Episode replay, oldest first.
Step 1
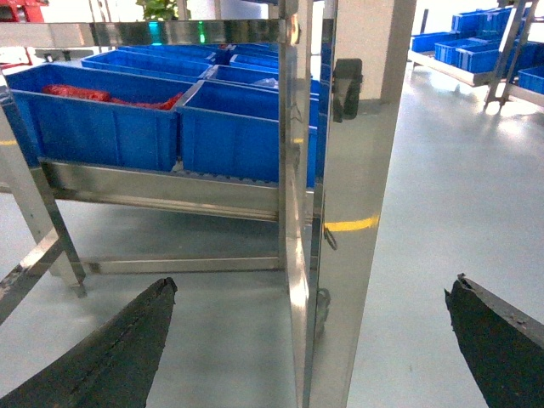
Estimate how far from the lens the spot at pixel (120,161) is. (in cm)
88.2

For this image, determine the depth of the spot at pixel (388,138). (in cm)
18.6

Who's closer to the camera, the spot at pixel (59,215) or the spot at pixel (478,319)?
spot at pixel (478,319)

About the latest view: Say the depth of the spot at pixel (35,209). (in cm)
76.3

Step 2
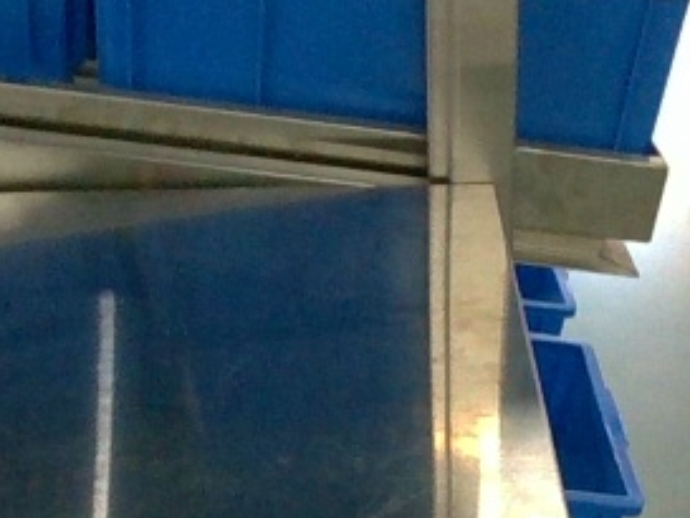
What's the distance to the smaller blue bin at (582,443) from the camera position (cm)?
121.9

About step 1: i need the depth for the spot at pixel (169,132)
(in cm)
84.6

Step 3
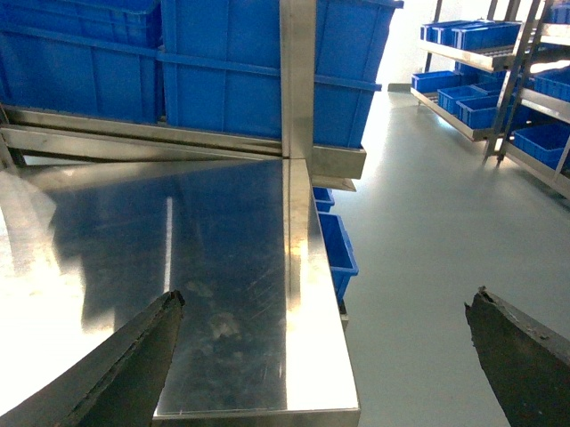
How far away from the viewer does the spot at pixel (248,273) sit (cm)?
44.0

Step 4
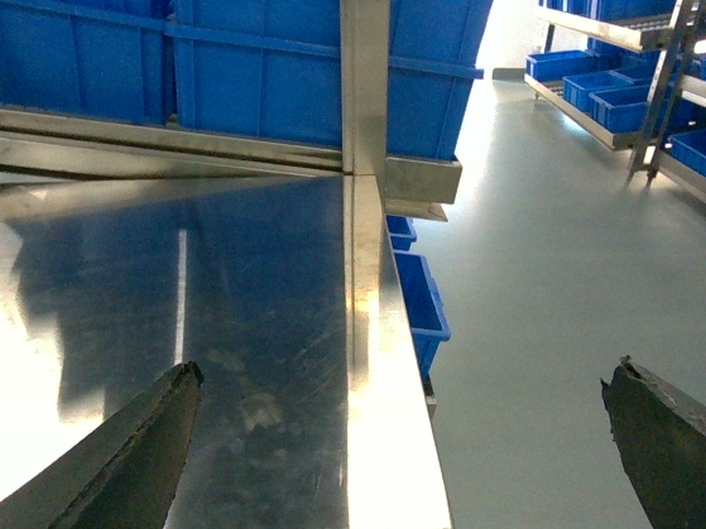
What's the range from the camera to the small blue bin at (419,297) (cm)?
126.0

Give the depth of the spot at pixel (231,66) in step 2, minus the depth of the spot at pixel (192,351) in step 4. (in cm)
40.9

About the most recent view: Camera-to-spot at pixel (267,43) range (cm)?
72.9

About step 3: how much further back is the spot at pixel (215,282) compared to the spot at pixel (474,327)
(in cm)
32.8

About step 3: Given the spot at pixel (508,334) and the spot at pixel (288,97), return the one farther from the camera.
spot at pixel (288,97)

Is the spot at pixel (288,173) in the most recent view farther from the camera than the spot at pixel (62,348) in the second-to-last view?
yes

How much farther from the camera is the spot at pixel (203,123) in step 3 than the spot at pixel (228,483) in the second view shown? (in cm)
35.4

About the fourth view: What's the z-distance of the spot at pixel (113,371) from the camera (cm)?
40.1

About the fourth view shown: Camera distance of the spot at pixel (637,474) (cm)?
8.8

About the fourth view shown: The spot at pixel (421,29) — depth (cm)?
73.8

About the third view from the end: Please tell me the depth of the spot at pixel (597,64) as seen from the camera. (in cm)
80.8

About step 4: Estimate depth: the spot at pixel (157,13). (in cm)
78.1

